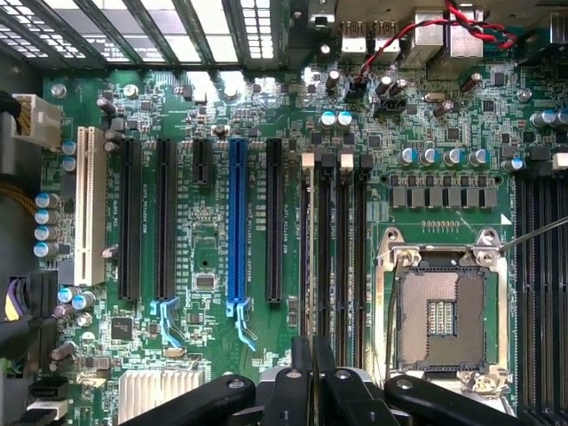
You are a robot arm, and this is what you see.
<question>Depth reading at the spot at pixel column 473, row 395, in cm?</question>
<answer>The spot at pixel column 473, row 395 sits about 19.3 cm away.</answer>
<question>How far apart, point to point, are the empty processor socket located at column 440, row 314 and the spot at pixel column 473, row 395, in cm?</question>
<answer>My estimate is 4.7 cm.</answer>
<question>I want to know how far the empty processor socket located at column 440, row 314 is from the camera. Give it in cm.</question>
<answer>That's 19.9 cm.</answer>
<question>Can you tell if the spot at pixel column 206, row 30 is more than 25 cm away from the camera?</question>
<answer>No</answer>
<question>Give me the range from the camera to the spot at pixel column 528, row 257. Give it in cm.</question>
<answer>19.9 cm from the camera.</answer>
<question>How far from the camera would you say the spot at pixel column 71, row 71 is, in cm?</question>
<answer>Around 20.3 cm.</answer>
<question>Find the depth of the spot at pixel column 341, row 145. Give it in cm.</question>
<answer>Its depth is about 20.4 cm.</answer>
